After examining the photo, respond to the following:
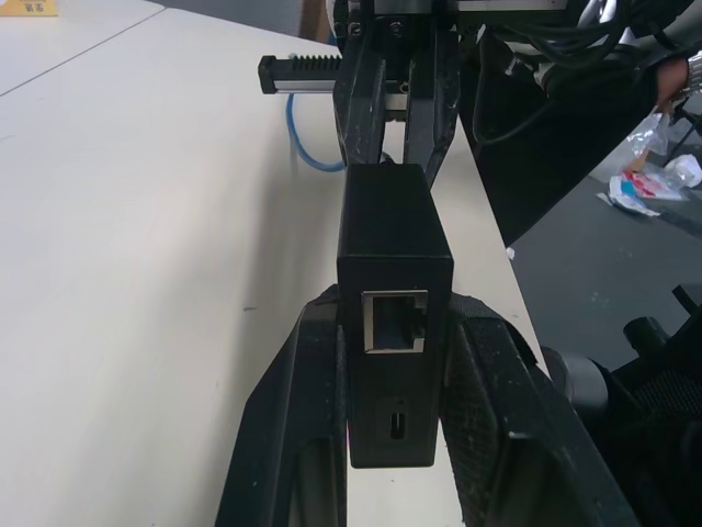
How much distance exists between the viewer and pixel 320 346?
72 mm

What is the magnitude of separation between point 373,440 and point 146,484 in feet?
0.36

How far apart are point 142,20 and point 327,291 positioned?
585 mm

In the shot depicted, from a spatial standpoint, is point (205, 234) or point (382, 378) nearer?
point (382, 378)

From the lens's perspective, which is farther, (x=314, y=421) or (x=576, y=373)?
(x=576, y=373)

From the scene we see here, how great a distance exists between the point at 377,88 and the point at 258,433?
0.12 m

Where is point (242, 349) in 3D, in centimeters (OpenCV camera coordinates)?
(-5.1, 4.0, 20.3)

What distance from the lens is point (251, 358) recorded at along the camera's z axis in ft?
0.66

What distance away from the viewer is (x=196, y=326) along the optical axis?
207 millimetres

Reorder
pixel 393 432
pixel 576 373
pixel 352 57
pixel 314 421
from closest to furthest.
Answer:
pixel 314 421 < pixel 393 432 < pixel 352 57 < pixel 576 373

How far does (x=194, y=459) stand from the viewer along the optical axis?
16.3 centimetres

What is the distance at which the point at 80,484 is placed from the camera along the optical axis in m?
0.15

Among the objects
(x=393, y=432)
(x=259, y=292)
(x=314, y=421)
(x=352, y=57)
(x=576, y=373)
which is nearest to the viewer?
(x=314, y=421)

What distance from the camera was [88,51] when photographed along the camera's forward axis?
419 millimetres

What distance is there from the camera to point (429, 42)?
0.480 ft

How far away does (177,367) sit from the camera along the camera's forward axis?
0.623 ft

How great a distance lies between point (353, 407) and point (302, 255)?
0.591 ft

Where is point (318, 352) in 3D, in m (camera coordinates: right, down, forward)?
(-0.005, 0.014, 0.070)

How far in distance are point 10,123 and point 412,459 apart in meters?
0.35

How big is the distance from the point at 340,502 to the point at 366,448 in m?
0.03

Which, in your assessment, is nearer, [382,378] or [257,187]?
[382,378]

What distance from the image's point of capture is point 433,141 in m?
0.12

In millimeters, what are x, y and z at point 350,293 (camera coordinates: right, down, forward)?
(0, 5, 77)
